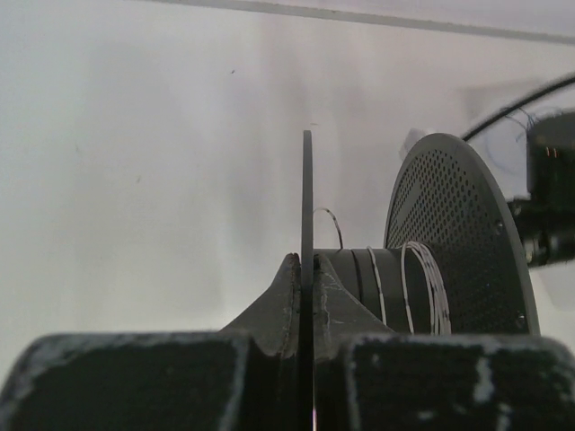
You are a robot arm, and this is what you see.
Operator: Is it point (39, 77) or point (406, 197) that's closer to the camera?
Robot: Of point (39, 77) and point (406, 197), the shallower in depth is point (406, 197).
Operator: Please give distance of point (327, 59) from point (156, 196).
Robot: Between point (327, 59) and point (156, 196), the distance is 11.8 in.
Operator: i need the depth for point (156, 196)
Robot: Point (156, 196) lies at roughly 17.1 in from the camera.
